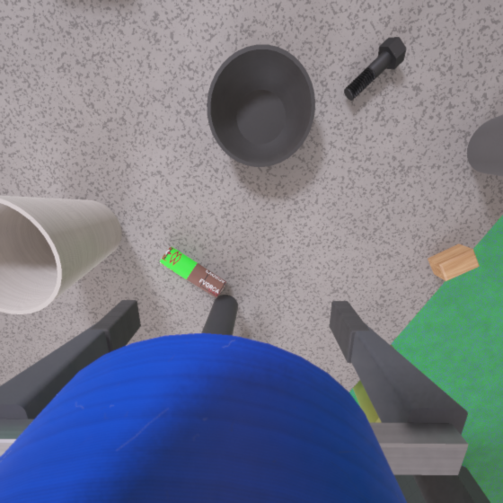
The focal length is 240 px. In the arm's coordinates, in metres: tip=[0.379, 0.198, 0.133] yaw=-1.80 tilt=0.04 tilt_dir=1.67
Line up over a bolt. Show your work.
Bolt: pixel (385, 59)
Spot straight below the gripper: (250, 240)
Gap right in the image ≈ 0.108 m
Gap up in the image ≈ 0.153 m
Image right, in the arm's axes = (cos(yaw), sin(yaw)) = (cos(-1.80), sin(-1.80)) = (-0.227, -0.974)
Image up, in the arm's axes = (-sin(yaw), cos(yaw)) = (0.974, -0.227)
Move = gap right * image right + gap up * image up = 0.108 * (-0.227, -0.974) + 0.153 * (0.974, -0.227) = (0.125, -0.140) m
Target = tip + move = (0.379, 0.198) + (0.125, -0.140) = (0.504, 0.058) m
Length of the move = sqrt(0.125^2 + (-0.140)^2) = 0.188 m
Lined up before moving (within 0.02 m)? 0.188 >= 0.02, so no
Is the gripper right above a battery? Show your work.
Battery: pixel (192, 271)
Spot straight below the gripper: (250, 240)
Gap right in the image ≈ -0.059 m
Gap up in the image ≈ -0.029 m
Image right, in the arm's axes = (cos(yaw), sin(yaw)) = (cos(-1.80), sin(-1.80)) = (-0.227, -0.974)
Image up, in the arm's axes = (-sin(yaw), cos(yaw)) = (0.974, -0.227)
Move = gap right * image right + gap up * image up = -0.059 * (-0.227, -0.974) + (-0.029) * (0.974, -0.227) = (-0.015, 0.064) m
Target = tip + move = (0.379, 0.198) + (-0.015, 0.064) = (0.364, 0.262) m
Length of the move = sqrt((-0.015)^2 + 0.064^2) = 0.066 m
Lined up (within 0.02 m)? 0.066 >= 0.02, so no
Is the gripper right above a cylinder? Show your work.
Cylinder: pixel (222, 316)
Spot straight below the gripper: (250, 240)
Gap right in the image ≈ -0.026 m
Gap up in the image ≈ -0.066 m
Image right, in the arm's axes = (cos(yaw), sin(yaw)) = (cos(-1.80), sin(-1.80)) = (-0.227, -0.974)
Image up, in the arm's axes = (-sin(yaw), cos(yaw)) = (0.974, -0.227)
Move = gap right * image right + gap up * image up = -0.026 * (-0.227, -0.974) + (-0.066) * (0.974, -0.227) = (-0.058, 0.040) m
Target = tip + move = (0.379, 0.198) + (-0.058, 0.040) = (0.321, 0.238) m
Length of the move = sqrt((-0.058)^2 + 0.040^2) = 0.070 m
Lined up (within 0.02 m)? 0.070 >= 0.02, so no
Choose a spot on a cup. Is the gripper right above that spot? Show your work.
Cup: pixel (33, 257)
Spot straight below the gripper: (250, 240)
Gap right in the image ≈ -0.200 m
Gap up in the image ≈ -0.007 m
Image right, in the arm's axes = (cos(yaw), sin(yaw)) = (cos(-1.80), sin(-1.80)) = (-0.227, -0.974)
Image up, in the arm's axes = (-sin(yaw), cos(yaw)) = (0.974, -0.227)
Move = gap right * image right + gap up * image up = -0.200 * (-0.227, -0.974) + (-0.007) * (0.974, -0.227) = (0.039, 0.196) m
Target = tip + move = (0.379, 0.198) + (0.039, 0.196) = (0.418, 0.394) m
Length of the move = sqrt(0.039^2 + 0.196^2) = 0.200 m
Lined up (within 0.02 m)? 0.200 >= 0.02, so no
